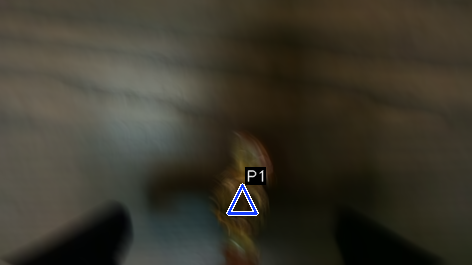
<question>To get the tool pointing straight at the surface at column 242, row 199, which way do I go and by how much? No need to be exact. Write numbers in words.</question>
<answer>Right: three millimetres and up: four millimetres</answer>
